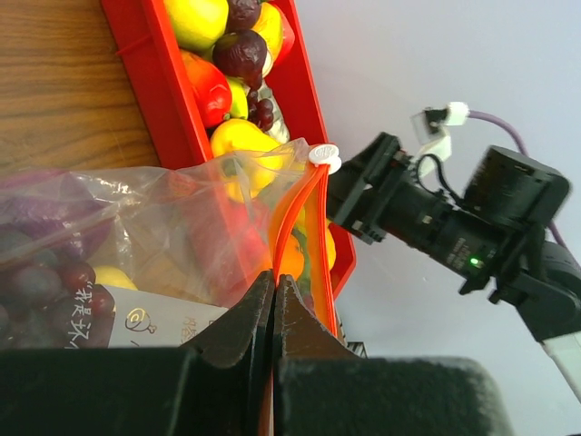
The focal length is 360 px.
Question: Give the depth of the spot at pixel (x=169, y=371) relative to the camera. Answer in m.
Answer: About 0.032 m.

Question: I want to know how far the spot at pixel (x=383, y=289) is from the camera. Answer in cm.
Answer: Estimated at 72.3 cm.

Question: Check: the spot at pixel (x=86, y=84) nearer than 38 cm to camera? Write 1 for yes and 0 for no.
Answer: 1

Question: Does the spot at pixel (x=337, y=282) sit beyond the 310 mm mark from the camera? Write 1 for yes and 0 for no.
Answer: 1

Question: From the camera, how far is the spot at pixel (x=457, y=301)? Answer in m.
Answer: The depth is 0.672 m.

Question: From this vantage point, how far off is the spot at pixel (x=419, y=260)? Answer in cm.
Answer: I'd estimate 66.7 cm.

